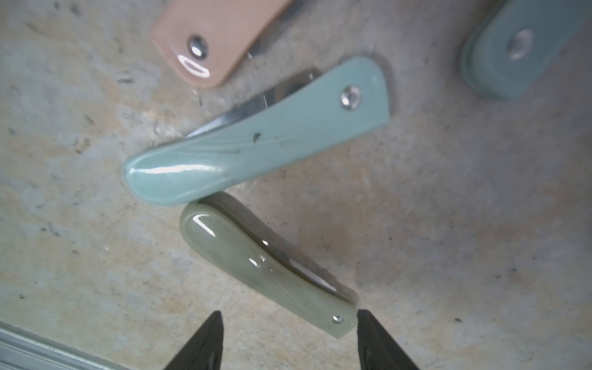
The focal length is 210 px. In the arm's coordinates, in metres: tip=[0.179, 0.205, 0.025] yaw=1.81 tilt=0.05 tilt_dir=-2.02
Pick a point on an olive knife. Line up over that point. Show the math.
Olive knife: pixel (266, 272)
Going straight down, the gripper lands at: (294, 301)
Offset right in the image ~ -0.012 m
Offset up in the image ~ 0.017 m
Image right, in the arm's axes = (cos(yaw), sin(yaw)) = (cos(1.81), sin(1.81)) = (-0.237, 0.972)
Image up, in the arm's axes = (-sin(yaw), cos(yaw)) = (-0.972, -0.237)
Move = offset right * image right + offset up * image up = -0.012 * (-0.237, 0.972) + 0.017 * (-0.972, -0.237) = (-0.014, -0.016) m
New position = tip + move = (0.179, 0.205) + (-0.014, -0.016) = (0.165, 0.189) m
Distance to move = sqrt((-0.014)**2 + (-0.016)**2) = 0.021 m
Lined up before the move (within 0.02 m)? 0.021 >= 0.02, so no
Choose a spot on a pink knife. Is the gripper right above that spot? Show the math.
Pink knife: pixel (211, 38)
Going straight down, the gripper lands at: (294, 301)
Offset right in the image ~ -0.025 m
Offset up in the image ~ 0.099 m
Image right, in the arm's axes = (cos(yaw), sin(yaw)) = (cos(1.81), sin(1.81)) = (-0.237, 0.972)
Image up, in the arm's axes = (-sin(yaw), cos(yaw)) = (-0.972, -0.237)
Move = offset right * image right + offset up * image up = -0.025 * (-0.237, 0.972) + 0.099 * (-0.972, -0.237) = (-0.090, -0.048) m
New position = tip + move = (0.179, 0.205) + (-0.090, -0.048) = (0.089, 0.157) m
Distance to move = sqrt((-0.090)**2 + (-0.048)**2) = 0.102 m
Lined up (within 0.02 m)? 0.102 >= 0.02, so no
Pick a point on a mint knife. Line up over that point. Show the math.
Mint knife: pixel (256, 150)
Going straight down, the gripper lands at: (294, 301)
Offset right in the image ~ -0.013 m
Offset up in the image ~ 0.069 m
Image right, in the arm's axes = (cos(yaw), sin(yaw)) = (cos(1.81), sin(1.81)) = (-0.237, 0.972)
Image up, in the arm's axes = (-sin(yaw), cos(yaw)) = (-0.972, -0.237)
Move = offset right * image right + offset up * image up = -0.013 * (-0.237, 0.972) + 0.069 * (-0.972, -0.237) = (-0.064, -0.029) m
New position = tip + move = (0.179, 0.205) + (-0.064, -0.029) = (0.115, 0.176) m
Distance to move = sqrt((-0.064)**2 + (-0.029)**2) = 0.070 m
Lined up before the move (within 0.02 m)? 0.070 >= 0.02, so no
